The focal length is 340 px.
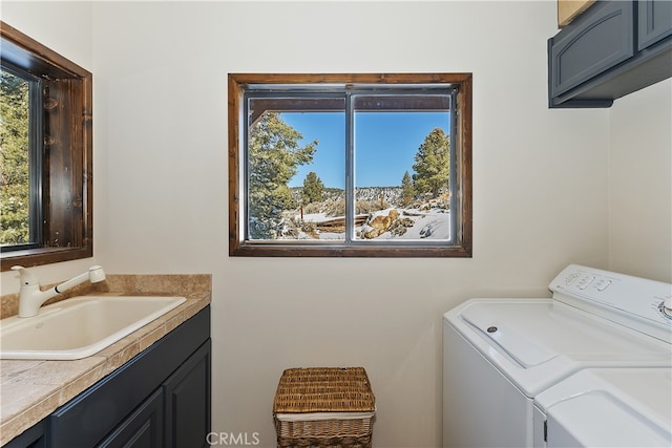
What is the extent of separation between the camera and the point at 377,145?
81.0 inches

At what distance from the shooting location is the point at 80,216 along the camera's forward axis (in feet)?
5.97

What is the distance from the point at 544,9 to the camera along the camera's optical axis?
1.87 meters

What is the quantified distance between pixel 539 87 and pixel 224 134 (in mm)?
1741

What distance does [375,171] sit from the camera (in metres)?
2.05

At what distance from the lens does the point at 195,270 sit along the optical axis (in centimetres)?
191

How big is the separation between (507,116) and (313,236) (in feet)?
4.19

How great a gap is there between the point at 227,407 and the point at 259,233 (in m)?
0.99

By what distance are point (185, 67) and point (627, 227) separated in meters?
2.50

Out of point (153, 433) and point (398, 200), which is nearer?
point (153, 433)

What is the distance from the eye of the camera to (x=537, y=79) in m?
1.88

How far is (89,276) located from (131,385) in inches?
19.0

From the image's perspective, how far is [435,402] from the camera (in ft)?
6.27

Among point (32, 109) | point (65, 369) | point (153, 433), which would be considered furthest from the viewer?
point (32, 109)

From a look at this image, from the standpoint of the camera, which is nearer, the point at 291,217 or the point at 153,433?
the point at 153,433

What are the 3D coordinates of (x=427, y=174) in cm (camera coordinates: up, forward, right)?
(29, 205, 55)

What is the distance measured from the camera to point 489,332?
1.42 metres

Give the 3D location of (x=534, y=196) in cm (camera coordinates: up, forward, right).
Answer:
(15, 189, 109)

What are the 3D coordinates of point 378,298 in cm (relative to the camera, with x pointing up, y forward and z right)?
(-41, 190, 24)

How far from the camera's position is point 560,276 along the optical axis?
180 centimetres

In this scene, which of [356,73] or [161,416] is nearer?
[161,416]

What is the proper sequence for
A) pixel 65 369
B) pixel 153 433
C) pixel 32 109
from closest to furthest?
1. pixel 65 369
2. pixel 153 433
3. pixel 32 109

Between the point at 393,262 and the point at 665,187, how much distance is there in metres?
1.30
